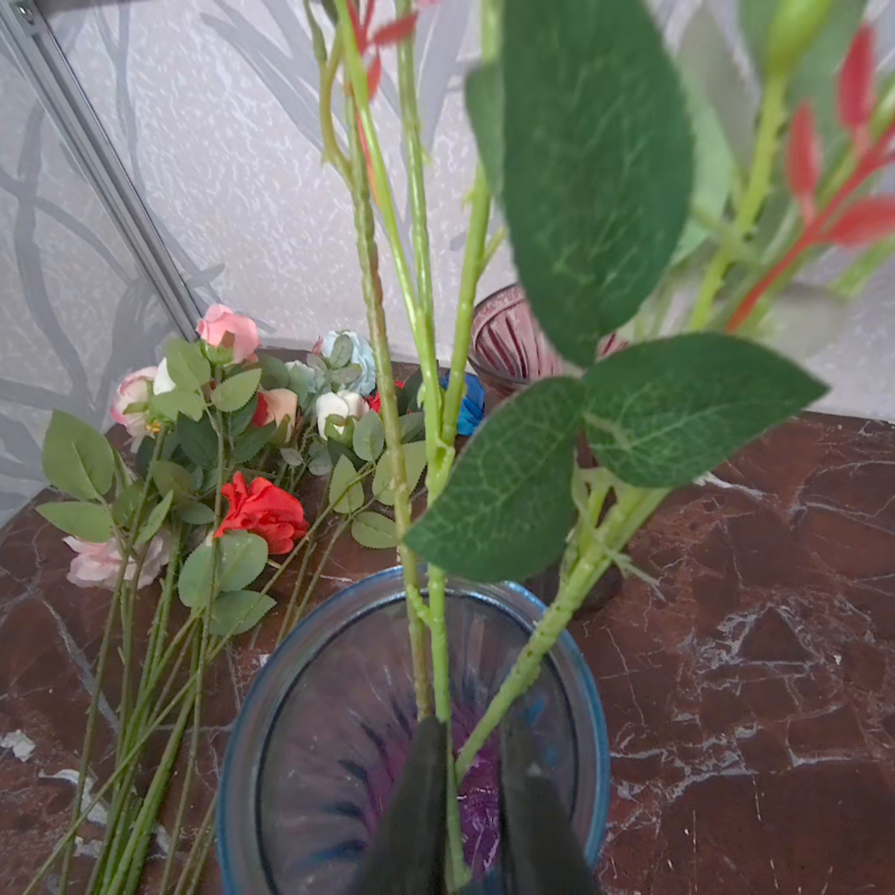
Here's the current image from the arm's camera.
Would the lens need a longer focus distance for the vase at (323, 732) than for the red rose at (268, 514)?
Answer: no
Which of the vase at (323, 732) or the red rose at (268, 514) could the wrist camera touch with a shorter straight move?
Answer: the vase
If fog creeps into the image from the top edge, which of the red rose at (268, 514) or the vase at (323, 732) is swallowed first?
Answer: the red rose
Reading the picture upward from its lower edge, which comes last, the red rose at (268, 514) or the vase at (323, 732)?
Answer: the red rose
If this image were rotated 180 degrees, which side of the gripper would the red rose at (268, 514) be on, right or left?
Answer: right
